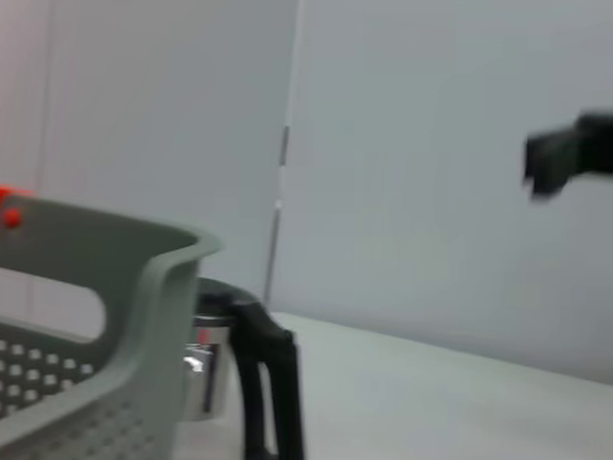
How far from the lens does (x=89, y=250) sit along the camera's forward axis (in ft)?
1.348

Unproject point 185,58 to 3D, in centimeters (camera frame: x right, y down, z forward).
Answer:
(-10.3, -14.7, 76.7)

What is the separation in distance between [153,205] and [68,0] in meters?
0.195

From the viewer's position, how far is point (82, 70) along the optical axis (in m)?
0.653

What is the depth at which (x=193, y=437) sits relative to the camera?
0.599m

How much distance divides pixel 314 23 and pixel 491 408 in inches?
17.07

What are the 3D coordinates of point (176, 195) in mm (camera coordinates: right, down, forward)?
(-115, -31, 791)

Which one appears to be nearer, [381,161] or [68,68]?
[68,68]

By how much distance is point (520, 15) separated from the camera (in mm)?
857

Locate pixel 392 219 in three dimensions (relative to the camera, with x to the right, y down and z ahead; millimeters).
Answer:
(91, -11, 932)

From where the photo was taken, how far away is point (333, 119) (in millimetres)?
936

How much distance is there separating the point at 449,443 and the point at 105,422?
0.422m

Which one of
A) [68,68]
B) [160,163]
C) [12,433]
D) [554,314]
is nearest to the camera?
[12,433]

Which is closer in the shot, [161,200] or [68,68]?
[68,68]

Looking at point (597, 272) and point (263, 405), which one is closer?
point (263, 405)

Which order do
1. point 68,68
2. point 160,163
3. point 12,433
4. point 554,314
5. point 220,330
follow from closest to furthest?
point 12,433 < point 220,330 < point 68,68 < point 160,163 < point 554,314

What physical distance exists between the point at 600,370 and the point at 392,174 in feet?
0.956

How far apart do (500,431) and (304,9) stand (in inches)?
18.81

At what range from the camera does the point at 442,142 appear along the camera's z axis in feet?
2.958

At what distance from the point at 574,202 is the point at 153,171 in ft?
1.348

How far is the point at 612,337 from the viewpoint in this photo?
876mm

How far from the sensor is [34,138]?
620 mm

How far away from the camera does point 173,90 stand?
0.760 m
